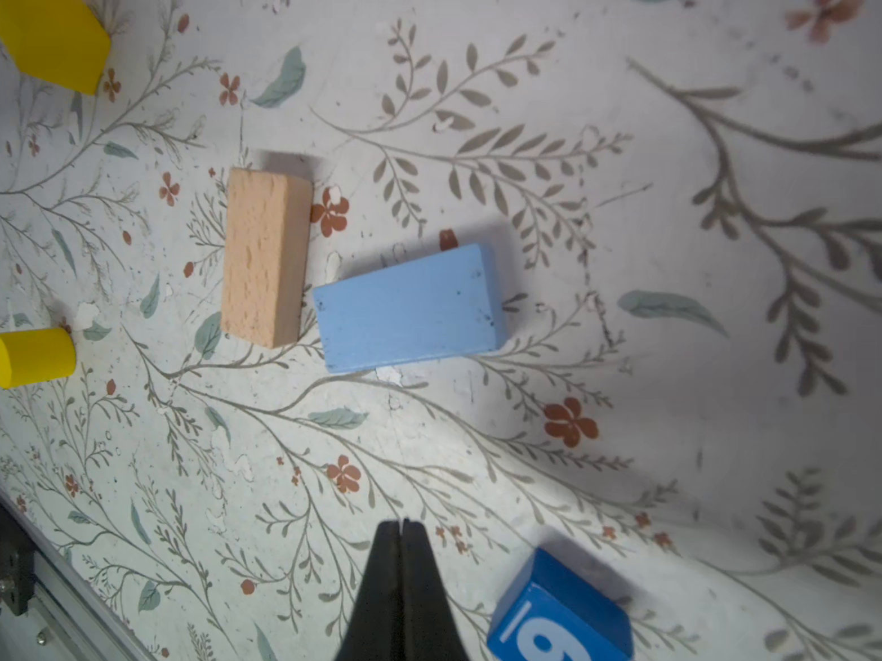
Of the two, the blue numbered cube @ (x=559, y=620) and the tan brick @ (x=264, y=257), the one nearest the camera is the blue numbered cube.
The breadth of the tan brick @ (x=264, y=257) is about 3.2 centimeters.
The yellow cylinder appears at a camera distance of 21.6 centimeters.
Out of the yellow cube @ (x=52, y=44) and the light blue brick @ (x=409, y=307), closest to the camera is the light blue brick.
